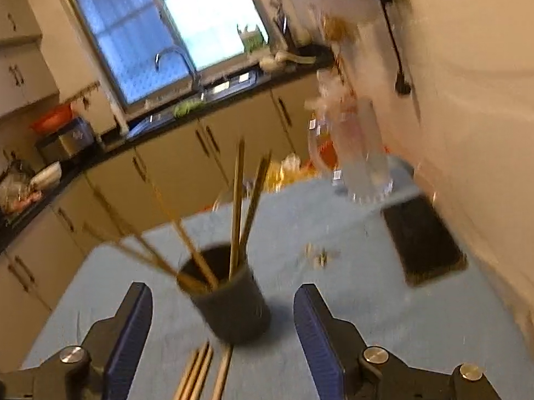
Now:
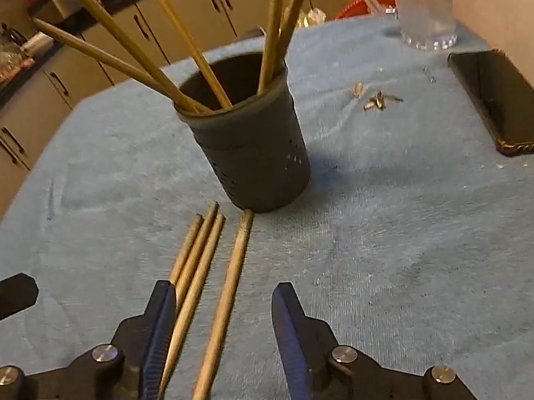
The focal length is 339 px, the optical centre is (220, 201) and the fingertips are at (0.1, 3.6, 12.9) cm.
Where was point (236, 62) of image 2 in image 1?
[216, 252]
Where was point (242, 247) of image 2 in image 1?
[225, 370]
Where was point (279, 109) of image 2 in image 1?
[244, 283]
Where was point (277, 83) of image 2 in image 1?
[240, 268]
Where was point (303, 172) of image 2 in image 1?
[265, 319]
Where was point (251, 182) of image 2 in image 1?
[229, 328]
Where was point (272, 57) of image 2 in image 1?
[236, 252]
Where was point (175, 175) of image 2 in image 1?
[177, 320]
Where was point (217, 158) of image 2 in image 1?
[206, 310]
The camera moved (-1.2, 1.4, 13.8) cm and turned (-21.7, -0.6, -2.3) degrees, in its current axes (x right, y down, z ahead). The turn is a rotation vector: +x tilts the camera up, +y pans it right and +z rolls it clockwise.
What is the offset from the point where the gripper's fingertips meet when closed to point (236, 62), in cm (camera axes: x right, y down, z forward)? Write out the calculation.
In image 1: (216, 252)
Lens distortion: too large to triangulate
Depth ≈ 24.1 cm
Right of the camera ≈ 1.2 cm
Down from the camera ≈ -10.6 cm
Offset = (right, down, depth) - fingertips = (1.2, -10.6, 24.1) - (0.1, 3.6, 12.9) = (1.1, -14.2, 11.2) cm
Between the fingers? no
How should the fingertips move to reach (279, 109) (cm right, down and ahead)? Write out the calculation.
In image 1: (244, 283)
Lens distortion: too large to triangulate
Depth ≈ 20.6 cm
Right of the camera ≈ 3.7 cm
Down from the camera ≈ -5.9 cm
Offset = (right, down, depth) - fingertips = (3.7, -5.9, 20.6) - (0.1, 3.6, 12.9) = (3.6, -9.5, 7.7) cm
Between the fingers? no
